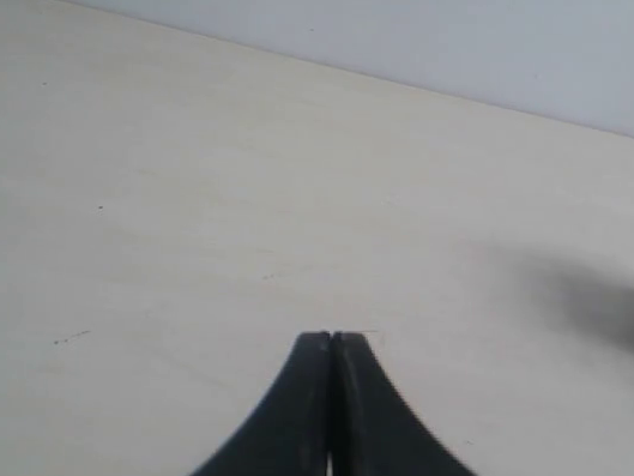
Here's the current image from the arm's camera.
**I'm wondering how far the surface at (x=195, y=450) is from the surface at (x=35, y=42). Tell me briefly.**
Measured in 3D, the distance from the surface at (x=35, y=42) to the surface at (x=195, y=450) is 45.5 centimeters.

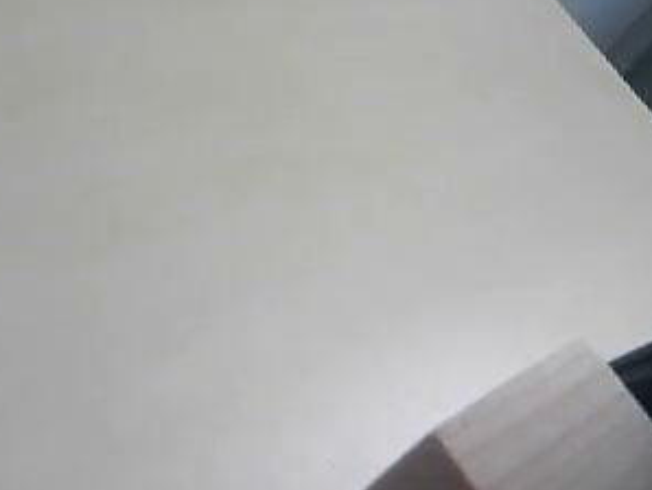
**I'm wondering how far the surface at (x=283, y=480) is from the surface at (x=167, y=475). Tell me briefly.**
Measured in 3D, the distance from the surface at (x=167, y=475) to the surface at (x=283, y=480) is 4.7 centimeters.

